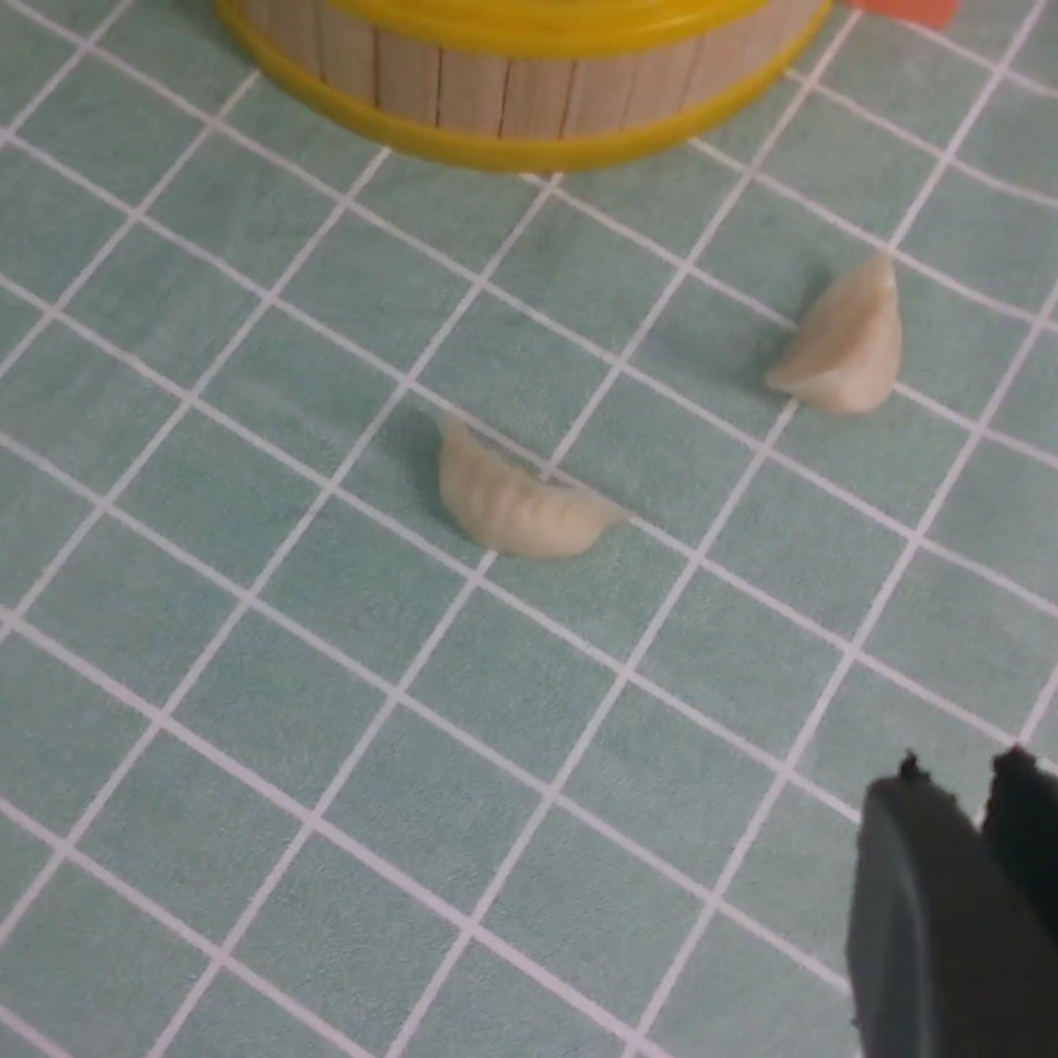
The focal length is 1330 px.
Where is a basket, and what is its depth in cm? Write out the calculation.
Position in the image: (538, 88)
Edges: (281, 85), (769, 85)
Apparent size = 769 − 281 = 488 px
True size ≈ 15.0 cm
Depth = focal length × true size / apparent size = 1330 × 15.0 / 488 = 40.9 cm
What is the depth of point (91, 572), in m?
0.364
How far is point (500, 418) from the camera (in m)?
0.384
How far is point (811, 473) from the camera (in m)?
0.381
